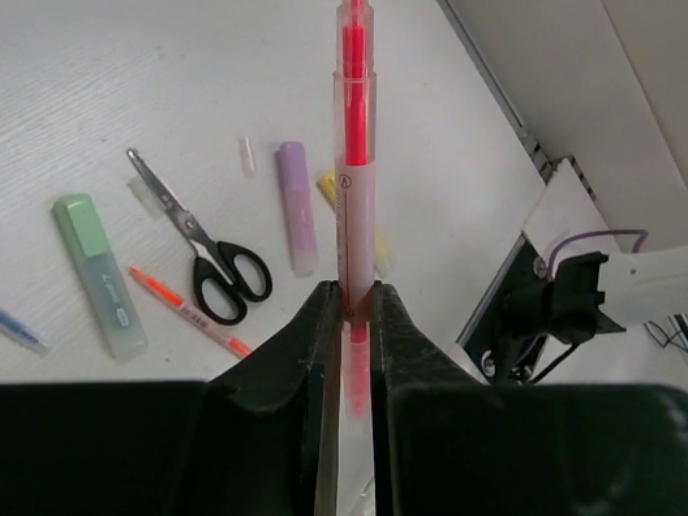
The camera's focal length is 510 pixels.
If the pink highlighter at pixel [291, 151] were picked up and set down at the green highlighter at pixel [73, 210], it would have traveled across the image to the left.
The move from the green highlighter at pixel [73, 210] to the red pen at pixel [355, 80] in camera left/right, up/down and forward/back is 20.2cm to the right, 1.6cm up and 23.2cm back.
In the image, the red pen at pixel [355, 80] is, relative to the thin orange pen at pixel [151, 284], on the right.
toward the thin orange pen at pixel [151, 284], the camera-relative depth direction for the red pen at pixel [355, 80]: farther
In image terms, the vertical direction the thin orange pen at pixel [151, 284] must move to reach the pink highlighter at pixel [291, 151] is up.
